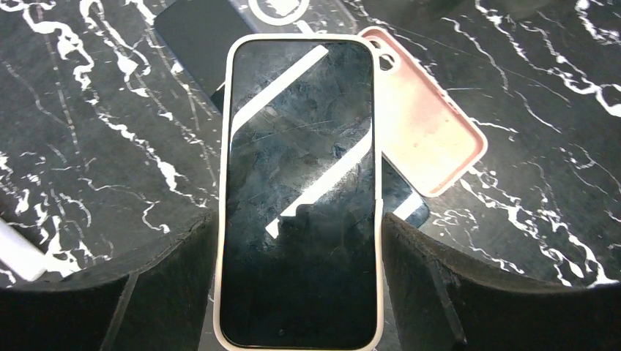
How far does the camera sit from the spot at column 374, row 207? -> ~142 millimetres
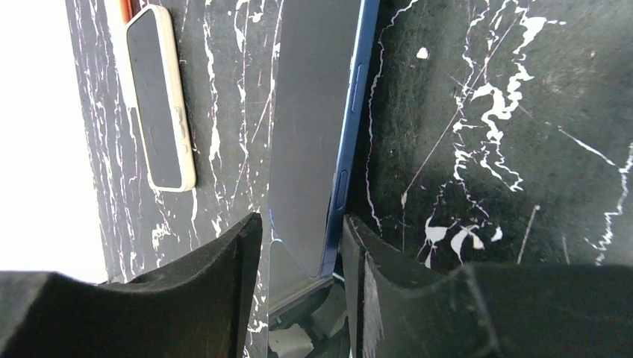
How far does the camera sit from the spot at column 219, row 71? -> ~224 millimetres
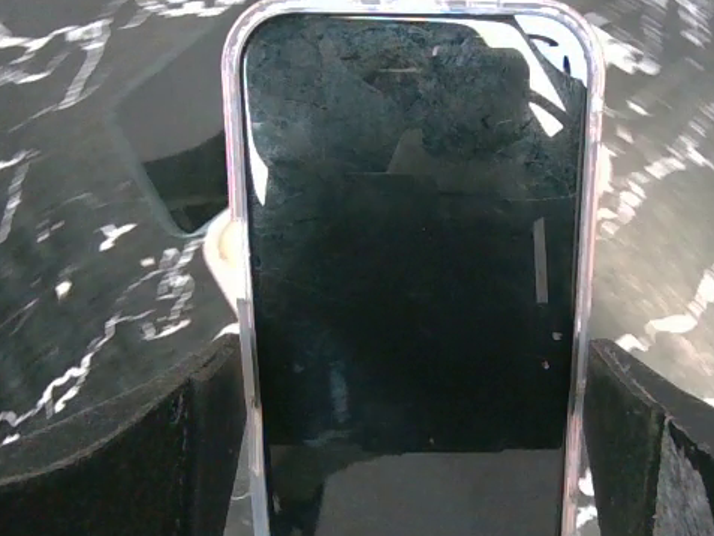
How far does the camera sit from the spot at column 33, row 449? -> ~89 millimetres
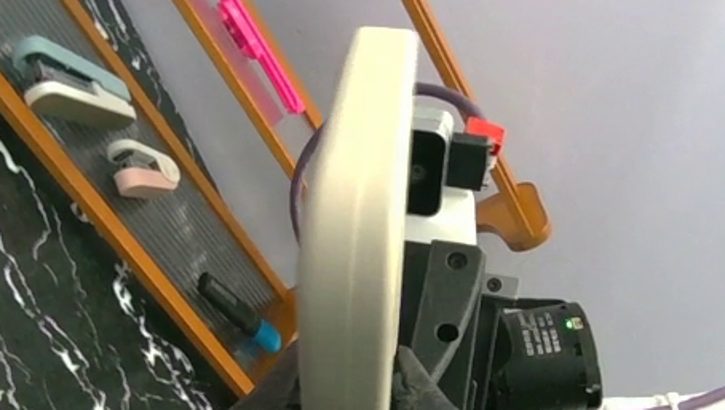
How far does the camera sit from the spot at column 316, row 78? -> ~779 millimetres
